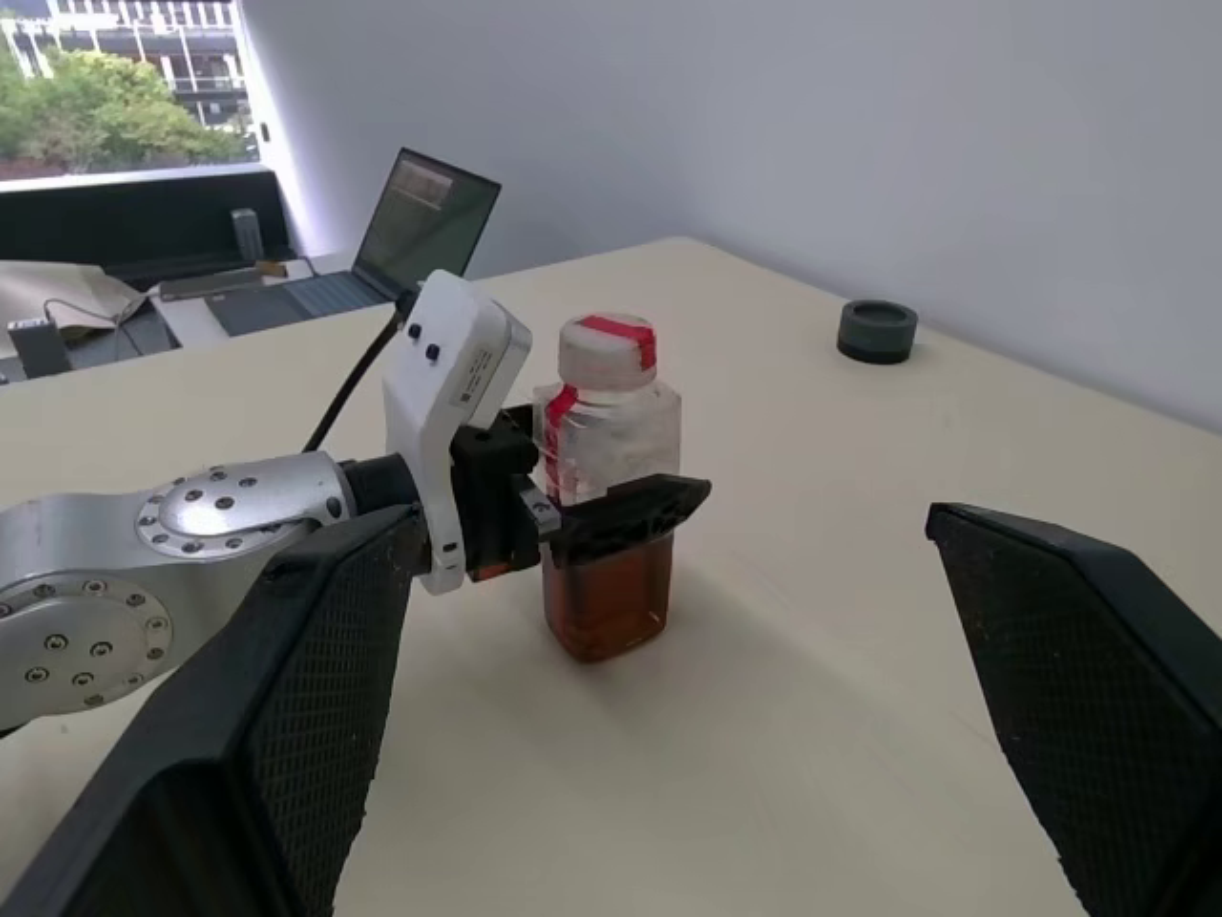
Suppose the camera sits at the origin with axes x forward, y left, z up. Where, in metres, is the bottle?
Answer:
(0.289, -0.003, 0.016)
